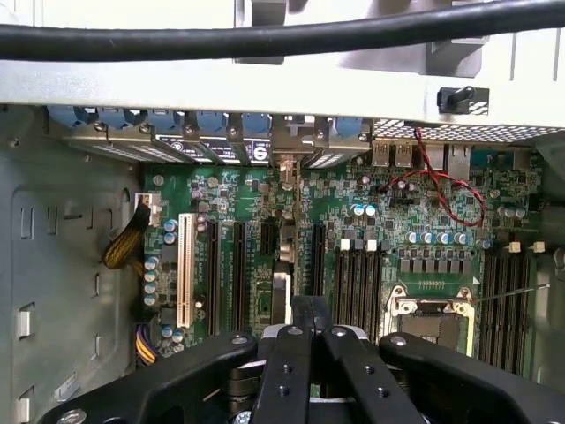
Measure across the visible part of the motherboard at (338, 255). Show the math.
Real span ≈ 31.7 cm
Endpoints: (145, 249), (534, 263)
Span in pixels = √((534 - 145)² + (263 - 249)²) = 389 px
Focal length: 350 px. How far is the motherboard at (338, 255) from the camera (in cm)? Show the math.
Depth = focal length · real span / span in pixels = 350 · 31.7 / 389 = 28.5 cm
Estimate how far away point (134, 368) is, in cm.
27.1
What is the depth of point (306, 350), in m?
0.102
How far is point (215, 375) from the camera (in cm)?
9.7
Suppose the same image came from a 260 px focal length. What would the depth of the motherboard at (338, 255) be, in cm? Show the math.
Depth = focal length · real span / span in pixels = 260 · 31.7 / 389 = 21.2 cm
